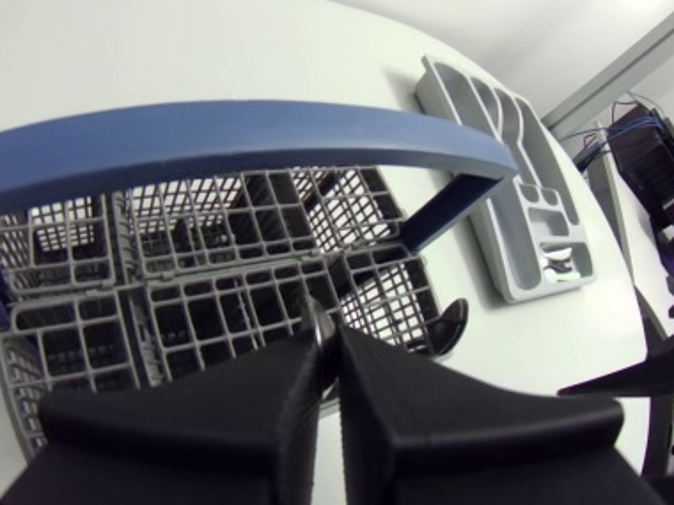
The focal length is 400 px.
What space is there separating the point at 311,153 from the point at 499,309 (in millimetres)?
414

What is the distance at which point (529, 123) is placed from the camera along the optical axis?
65.6 centimetres

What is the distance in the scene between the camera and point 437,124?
126 millimetres

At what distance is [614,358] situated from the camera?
0.561 m

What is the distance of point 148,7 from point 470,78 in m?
0.478

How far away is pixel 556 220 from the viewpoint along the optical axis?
1.847ft

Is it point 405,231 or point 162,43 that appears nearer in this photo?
point 405,231

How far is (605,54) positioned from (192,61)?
126.0cm

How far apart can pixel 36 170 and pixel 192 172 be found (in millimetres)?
33

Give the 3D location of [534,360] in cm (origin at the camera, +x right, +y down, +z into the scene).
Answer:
(24.4, 13.6, 44.2)

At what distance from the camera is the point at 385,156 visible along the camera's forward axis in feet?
0.352

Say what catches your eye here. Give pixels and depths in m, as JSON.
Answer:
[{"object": "grey drawer organizer", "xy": [508, 209], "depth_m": 0.502}]

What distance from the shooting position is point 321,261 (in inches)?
7.68

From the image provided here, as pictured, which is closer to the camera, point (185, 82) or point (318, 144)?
point (318, 144)

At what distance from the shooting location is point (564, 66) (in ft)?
3.231

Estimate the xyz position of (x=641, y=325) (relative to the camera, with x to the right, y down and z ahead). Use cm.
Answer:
(66.5, 16.8, 68.7)

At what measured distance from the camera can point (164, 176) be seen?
75 mm

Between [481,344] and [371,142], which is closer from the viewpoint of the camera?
[371,142]
